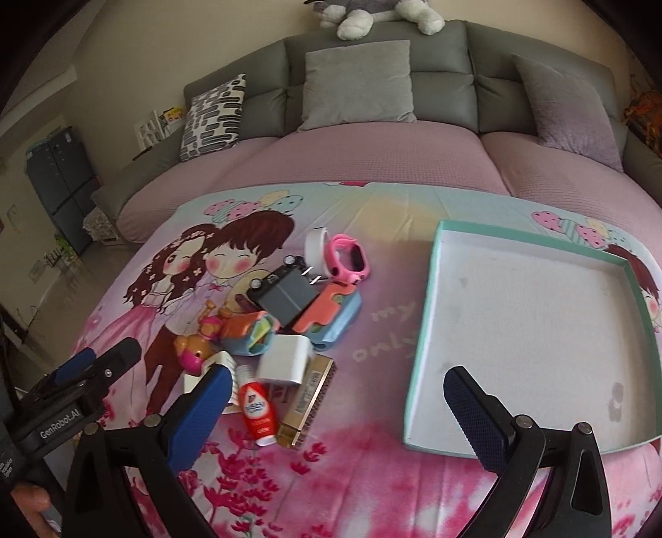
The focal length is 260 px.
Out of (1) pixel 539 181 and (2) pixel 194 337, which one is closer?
(2) pixel 194 337

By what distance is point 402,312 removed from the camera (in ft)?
0.768

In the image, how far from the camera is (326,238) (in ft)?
0.886

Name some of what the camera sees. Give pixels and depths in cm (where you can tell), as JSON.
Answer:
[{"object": "gold harmonica", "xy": [308, 399], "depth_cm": 17.9}, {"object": "cartoon-print blanket", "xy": [351, 488], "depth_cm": 14.0}, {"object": "pink watch", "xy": [347, 261]}, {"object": "white charger block", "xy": [285, 358], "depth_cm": 19.9}, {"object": "dark grey box", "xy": [289, 296], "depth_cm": 23.4}, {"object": "red bottle", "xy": [258, 410], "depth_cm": 18.0}]

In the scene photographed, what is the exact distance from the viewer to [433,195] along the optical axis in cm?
34.9

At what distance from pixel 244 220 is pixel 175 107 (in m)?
1.757

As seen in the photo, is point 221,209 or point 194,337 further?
point 221,209

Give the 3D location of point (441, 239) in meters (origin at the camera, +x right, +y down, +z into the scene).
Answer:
(0.120, -0.060, 0.269)

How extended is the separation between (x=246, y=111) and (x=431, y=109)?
2.588ft

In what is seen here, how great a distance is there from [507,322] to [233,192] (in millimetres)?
555

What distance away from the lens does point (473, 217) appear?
29.7 cm

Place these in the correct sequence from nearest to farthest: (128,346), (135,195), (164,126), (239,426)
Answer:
(128,346), (239,426), (135,195), (164,126)

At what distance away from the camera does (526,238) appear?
0.224 meters

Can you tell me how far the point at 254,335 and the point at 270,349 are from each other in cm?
1.8

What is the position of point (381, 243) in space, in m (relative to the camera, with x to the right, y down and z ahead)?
(0.054, -0.058, 0.297)

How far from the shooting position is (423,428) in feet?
0.530

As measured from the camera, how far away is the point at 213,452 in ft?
0.557

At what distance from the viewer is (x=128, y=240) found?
0.972m
